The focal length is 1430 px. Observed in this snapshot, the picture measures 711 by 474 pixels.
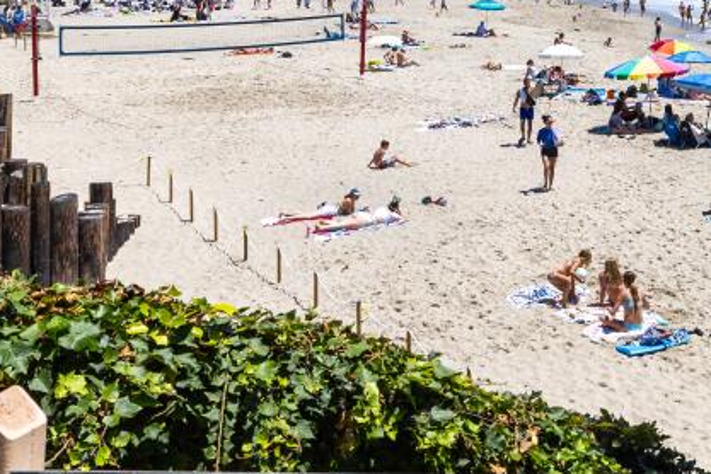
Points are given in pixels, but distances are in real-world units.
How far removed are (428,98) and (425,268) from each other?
16.8 m

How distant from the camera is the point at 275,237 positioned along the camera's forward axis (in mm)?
19523

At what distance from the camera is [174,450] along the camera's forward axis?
5458 millimetres

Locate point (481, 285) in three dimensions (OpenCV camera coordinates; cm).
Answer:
(153, 59, 1735)

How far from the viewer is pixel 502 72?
39.5 meters

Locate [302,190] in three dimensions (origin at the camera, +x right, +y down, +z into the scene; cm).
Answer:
(-84, -75, 2286)

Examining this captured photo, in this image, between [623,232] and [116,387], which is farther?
[623,232]

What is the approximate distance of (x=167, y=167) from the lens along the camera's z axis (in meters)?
24.1

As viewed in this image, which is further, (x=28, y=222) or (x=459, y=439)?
(x=28, y=222)

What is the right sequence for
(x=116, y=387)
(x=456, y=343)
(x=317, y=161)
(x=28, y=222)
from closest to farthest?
1. (x=116, y=387)
2. (x=28, y=222)
3. (x=456, y=343)
4. (x=317, y=161)

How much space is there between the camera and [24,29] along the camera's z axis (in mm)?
47435

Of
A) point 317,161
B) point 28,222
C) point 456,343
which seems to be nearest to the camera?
point 28,222

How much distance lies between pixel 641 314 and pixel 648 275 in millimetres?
2430

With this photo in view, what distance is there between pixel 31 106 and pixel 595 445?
26.7 m

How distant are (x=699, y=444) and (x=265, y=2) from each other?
62645 millimetres

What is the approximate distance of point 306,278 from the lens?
17.5 m

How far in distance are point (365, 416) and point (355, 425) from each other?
8 cm

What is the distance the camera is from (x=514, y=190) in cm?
2317

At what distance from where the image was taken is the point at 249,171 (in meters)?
24.3

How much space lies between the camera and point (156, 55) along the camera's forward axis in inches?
1685

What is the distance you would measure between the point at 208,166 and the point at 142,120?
580 centimetres

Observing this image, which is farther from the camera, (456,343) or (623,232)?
(623,232)

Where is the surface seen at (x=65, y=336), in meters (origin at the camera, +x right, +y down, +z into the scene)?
(-1.09, 0.38, 5.39)
